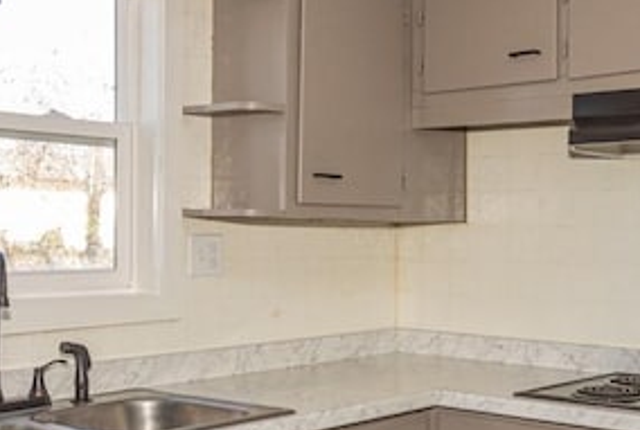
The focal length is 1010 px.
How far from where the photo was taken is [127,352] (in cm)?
257

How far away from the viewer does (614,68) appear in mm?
2830

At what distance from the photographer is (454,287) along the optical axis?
3.45 metres

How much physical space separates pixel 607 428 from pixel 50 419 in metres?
1.29

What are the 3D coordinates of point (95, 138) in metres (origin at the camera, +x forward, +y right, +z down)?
(2.60, -0.59, -0.20)

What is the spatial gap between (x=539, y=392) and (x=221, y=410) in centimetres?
84

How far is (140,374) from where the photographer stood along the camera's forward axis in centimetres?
258

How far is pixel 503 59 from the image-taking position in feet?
9.96

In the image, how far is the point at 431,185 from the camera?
129 inches

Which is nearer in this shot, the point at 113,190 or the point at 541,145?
the point at 113,190

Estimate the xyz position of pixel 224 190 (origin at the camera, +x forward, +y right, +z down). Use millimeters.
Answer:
(2841, -273, -69)

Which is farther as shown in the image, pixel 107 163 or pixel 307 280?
pixel 307 280

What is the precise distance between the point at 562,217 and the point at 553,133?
268 mm

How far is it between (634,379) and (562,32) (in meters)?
1.00

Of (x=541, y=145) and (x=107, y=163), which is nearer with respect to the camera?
(x=107, y=163)

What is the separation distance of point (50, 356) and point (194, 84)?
878 millimetres

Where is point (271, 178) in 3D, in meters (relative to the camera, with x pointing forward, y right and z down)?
(2.76, -0.13, -0.10)

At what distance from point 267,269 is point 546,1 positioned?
1.11 m

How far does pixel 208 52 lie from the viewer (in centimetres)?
284

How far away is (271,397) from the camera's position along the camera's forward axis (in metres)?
2.48

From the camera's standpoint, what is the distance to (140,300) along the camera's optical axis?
2.61 metres
